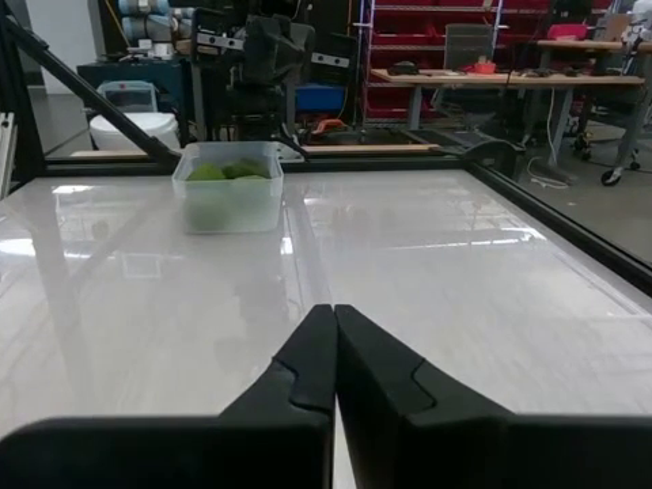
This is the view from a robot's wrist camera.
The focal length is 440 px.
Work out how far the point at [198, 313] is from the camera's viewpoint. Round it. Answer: Close to 14 in.
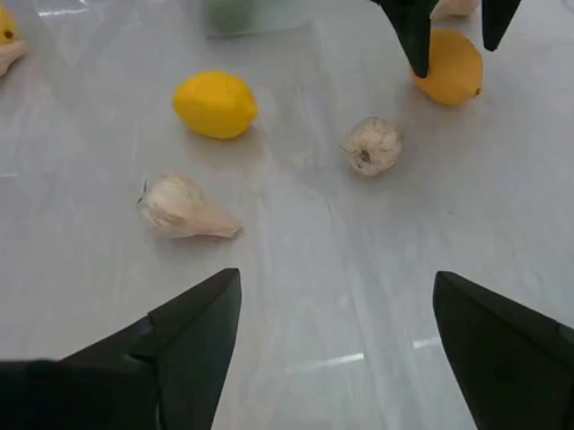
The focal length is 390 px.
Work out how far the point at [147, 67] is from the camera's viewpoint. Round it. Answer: Close to 15 in.
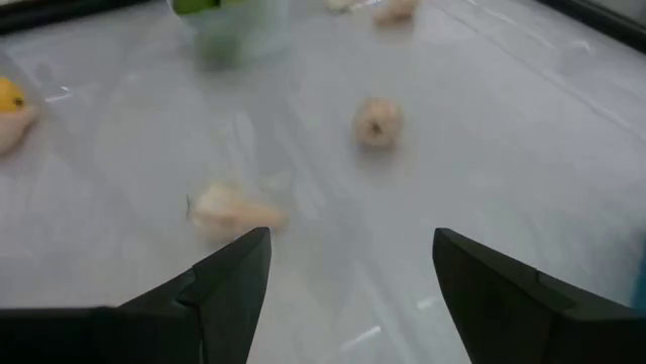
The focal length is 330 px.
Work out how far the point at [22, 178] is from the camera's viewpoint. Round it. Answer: Close to 11 in.
